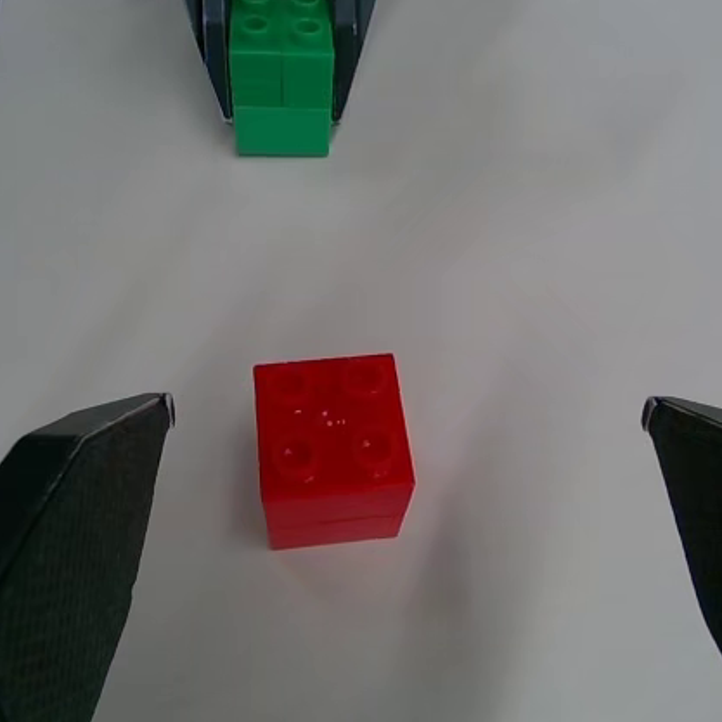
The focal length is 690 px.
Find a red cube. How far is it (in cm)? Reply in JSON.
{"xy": [336, 480], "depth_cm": 13.4}
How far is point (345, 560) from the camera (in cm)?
16.1
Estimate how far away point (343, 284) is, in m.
0.20
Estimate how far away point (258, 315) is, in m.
0.19
